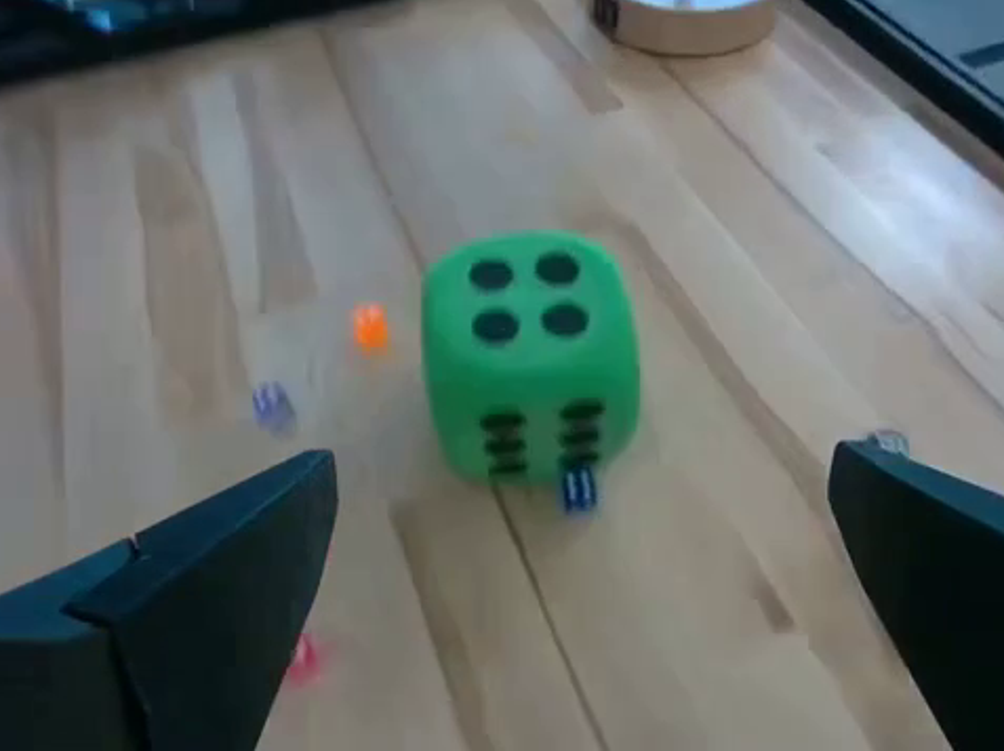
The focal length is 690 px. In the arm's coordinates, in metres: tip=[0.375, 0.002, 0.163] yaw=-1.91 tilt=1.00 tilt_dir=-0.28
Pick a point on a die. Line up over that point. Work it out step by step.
Die: pixel (529, 383)
Spot straight below the gripper: (607, 702)
Error right in the image: about -0.021 m
Error up in the image: about 0.087 m
Image right, in the arm's axes = (cos(yaw), sin(yaw)) = (cos(-1.91), sin(-1.91)) = (-0.333, -0.943)
Image up, in the arm's axes = (-sin(yaw), cos(yaw)) = (0.943, -0.333)
Move = error right * image right + error up * image up = -0.021 * (-0.333, -0.943) + 0.087 * (0.943, -0.333) = (0.089, -0.009) m
Target = tip + move = (0.375, 0.002) + (0.089, -0.009) = (0.464, -0.007) m
Distance to move = sqrt(0.089^2 + (-0.009)^2) = 0.089 m
Lined up already (within 0.02 m)? 0.089 >= 0.02, so no
